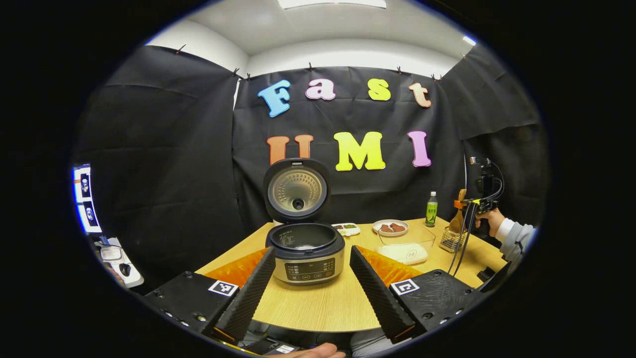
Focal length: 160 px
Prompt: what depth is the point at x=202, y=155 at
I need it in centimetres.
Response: The distance from the camera to the point at x=202, y=155 is 77.7 centimetres.

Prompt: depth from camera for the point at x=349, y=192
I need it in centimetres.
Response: From the lens, the point at x=349, y=192 is about 103.8 centimetres away.

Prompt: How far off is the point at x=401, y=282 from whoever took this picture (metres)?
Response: From the lens, the point at x=401, y=282 is about 0.064 metres away.

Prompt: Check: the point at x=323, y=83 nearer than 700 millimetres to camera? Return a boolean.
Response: false

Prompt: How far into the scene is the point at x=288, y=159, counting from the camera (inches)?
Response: The point at x=288, y=159 lies at roughly 17.7 inches from the camera.

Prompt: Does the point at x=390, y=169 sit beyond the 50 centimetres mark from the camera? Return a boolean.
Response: true

